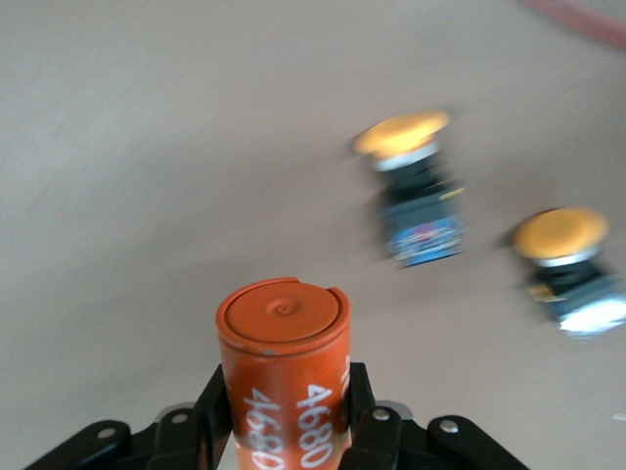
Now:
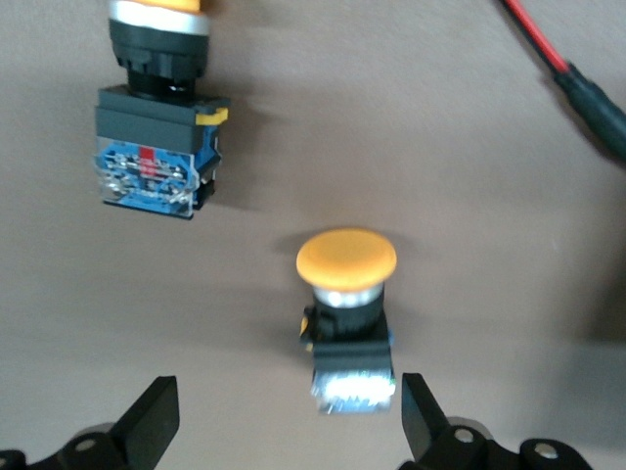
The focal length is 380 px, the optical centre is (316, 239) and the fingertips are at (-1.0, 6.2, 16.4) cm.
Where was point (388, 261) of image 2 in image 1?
[601, 225]
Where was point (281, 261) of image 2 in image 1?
[499, 254]
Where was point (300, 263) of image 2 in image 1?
[526, 248]
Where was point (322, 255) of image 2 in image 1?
[542, 237]
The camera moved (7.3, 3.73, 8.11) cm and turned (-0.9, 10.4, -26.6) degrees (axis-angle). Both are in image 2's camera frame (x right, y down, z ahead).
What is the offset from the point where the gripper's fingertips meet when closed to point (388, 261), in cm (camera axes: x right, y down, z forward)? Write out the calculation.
In image 1: (601, 225)
Lens distortion: small
Corrected for the turn = (601, 225) rotated by (0.9, -10.4, 26.6) degrees = (488, 322)
Parallax in x = 488 − 388 = 100 px
Pixels from centre = 488 − 316 = 172 px
Depth = (focal length × move right − pixels from centre × move ahead) ÷ parallax = (380 × 7.3 − 172 × 8.11) ÷ 100 = (2774 − 1394.92) ÷ 100 = 1379.08 ÷ 100 = 13.8 cm
Right of the camera = (x − centre x) × depth ÷ focal length = (388 − 316) × 13.8 ÷ 380 = 2.6 cm
Down from the camera = (y − centre y) × depth ÷ focal length = (261 − 239) × 13.8 ÷ 380 = 0.8 cm
Offset = (right, down, depth) − fingertips = (2.6, 0.8, 13.8) − (-1.0, 6.2, 16.4) = (3.6, -5.4, -2.6) cm
Between the fingers? no
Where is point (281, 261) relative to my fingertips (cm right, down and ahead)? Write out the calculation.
In image 1: (499, 254)
Lens distortion: small
Corrected for the turn = (499, 254) rotated by (0.9, -10.4, 26.6) degrees = (400, 308)
Parallax in x = 400 − 281 = 119 px
Pixels from centre = 400 − 316 = 84 px
Depth = (focal length × move right − pixels from centre × move ahead) ÷ parallax = (380 × 7.3 − 84 × 8.11) ÷ 119 = (2774 − 681.24) ÷ 119 = 2092.76 ÷ 119 = 17.6 cm
Right of the camera = (x − centre x) × depth ÷ focal length = (281 − 316) × 17.6 ÷ 380 = -1.6 cm
Down from the camera = (y − centre y) × depth ÷ focal length = (261 − 239) × 17.6 ÷ 380 = 1.0 cm
Offset = (right, down, depth) − fingertips = (-1.6, 1.0, 17.6) − (-1.0, 6.2, 16.4) = (-0.6, -5.2, 1.2) cm
Between the fingers? no
